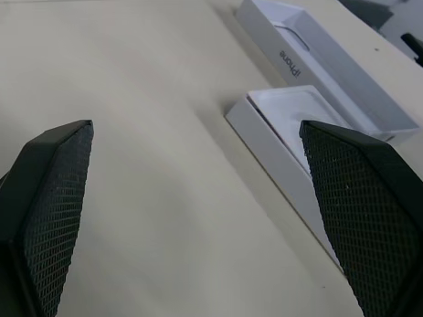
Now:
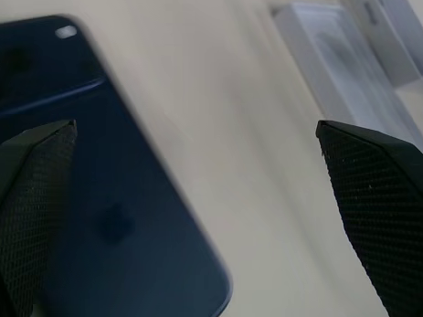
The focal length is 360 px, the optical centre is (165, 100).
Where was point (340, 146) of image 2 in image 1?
on the gripper
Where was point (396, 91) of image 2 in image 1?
hidden
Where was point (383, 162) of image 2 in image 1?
on the gripper
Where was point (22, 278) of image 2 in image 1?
on the gripper
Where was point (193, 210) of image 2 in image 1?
out of view
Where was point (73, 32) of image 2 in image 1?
out of view
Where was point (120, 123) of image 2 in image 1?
out of view
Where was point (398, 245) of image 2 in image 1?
on the gripper
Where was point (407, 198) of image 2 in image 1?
on the gripper
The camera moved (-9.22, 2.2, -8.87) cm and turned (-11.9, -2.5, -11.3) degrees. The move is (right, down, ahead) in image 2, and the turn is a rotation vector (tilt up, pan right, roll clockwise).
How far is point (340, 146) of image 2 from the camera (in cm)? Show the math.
In image 1: it moves with the camera, so can't triangulate
Estimated depth ≈ 8.8 cm
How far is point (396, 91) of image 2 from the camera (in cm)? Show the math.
In image 1: hidden, so can't triangulate
Estimated depth ≈ 37.6 cm
